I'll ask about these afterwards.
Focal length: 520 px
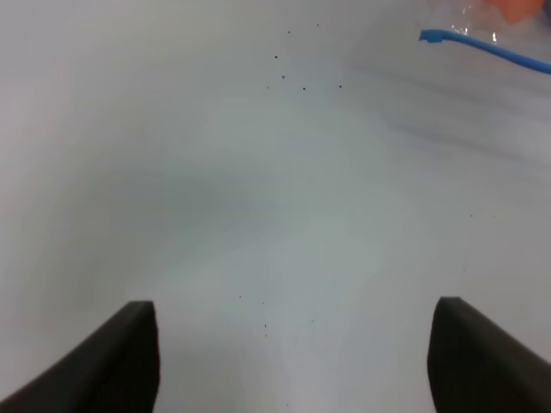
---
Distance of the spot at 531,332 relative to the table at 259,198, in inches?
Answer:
roughly 9.7 inches
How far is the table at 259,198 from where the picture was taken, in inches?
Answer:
It's 17.6 inches away.
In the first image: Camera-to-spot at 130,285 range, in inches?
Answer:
Maybe 16.7 inches.
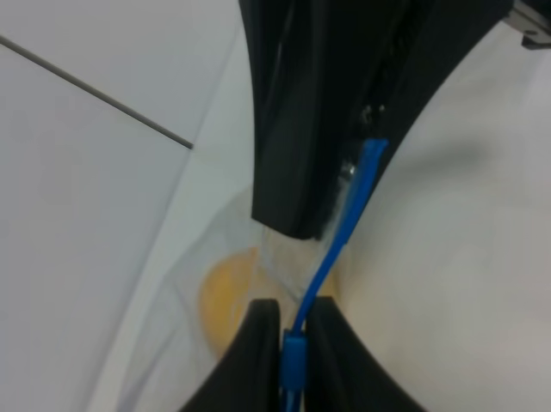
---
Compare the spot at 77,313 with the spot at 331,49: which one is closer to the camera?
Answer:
The spot at 331,49 is closer to the camera.
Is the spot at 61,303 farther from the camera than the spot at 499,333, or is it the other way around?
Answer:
The spot at 61,303 lies farther out.
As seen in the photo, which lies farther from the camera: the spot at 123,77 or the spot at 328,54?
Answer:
The more distant is the spot at 123,77.
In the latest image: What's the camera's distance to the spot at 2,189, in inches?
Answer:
Approximately 19.2 inches.
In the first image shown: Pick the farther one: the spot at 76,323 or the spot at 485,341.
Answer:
The spot at 76,323, by depth.
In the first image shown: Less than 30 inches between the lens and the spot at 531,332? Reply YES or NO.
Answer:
YES
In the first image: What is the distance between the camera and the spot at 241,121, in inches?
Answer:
18.3 inches, roughly.
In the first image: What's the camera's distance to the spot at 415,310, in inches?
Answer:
Close to 16.8 inches.
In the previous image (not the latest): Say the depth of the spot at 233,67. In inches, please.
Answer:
Depth: 18.9 inches.
